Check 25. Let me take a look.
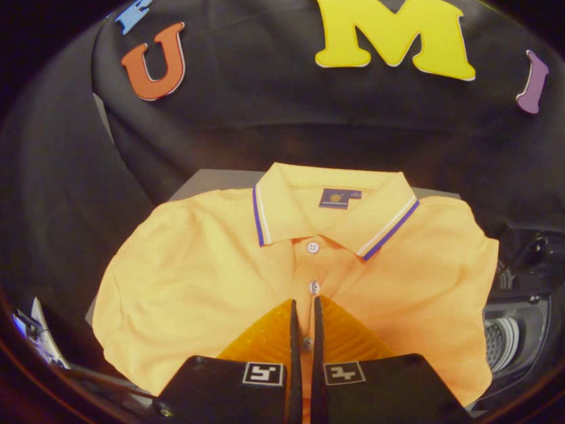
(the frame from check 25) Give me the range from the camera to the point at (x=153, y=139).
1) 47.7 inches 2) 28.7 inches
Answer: 2
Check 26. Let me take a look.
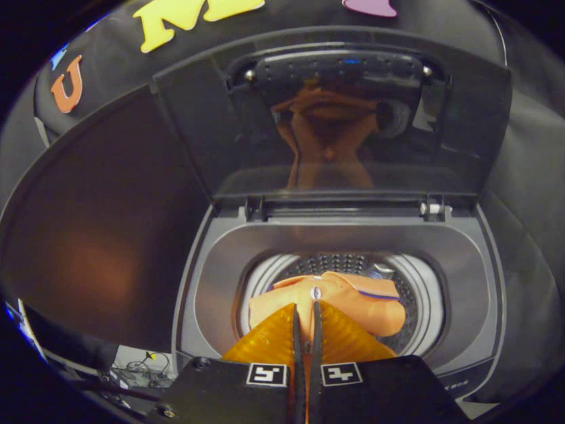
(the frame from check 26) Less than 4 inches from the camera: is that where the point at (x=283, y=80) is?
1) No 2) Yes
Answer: 1
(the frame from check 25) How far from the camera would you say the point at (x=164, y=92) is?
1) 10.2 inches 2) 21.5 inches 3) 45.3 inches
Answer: 2
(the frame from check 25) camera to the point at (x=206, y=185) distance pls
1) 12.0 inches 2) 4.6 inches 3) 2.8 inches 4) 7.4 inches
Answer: 1
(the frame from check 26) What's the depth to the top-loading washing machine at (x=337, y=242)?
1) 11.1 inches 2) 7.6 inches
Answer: 1
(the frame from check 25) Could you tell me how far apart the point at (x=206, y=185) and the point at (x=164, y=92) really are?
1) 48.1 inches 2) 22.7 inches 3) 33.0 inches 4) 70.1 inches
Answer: 2
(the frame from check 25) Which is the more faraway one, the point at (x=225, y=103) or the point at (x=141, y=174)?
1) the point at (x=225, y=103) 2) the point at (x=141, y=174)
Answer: 2
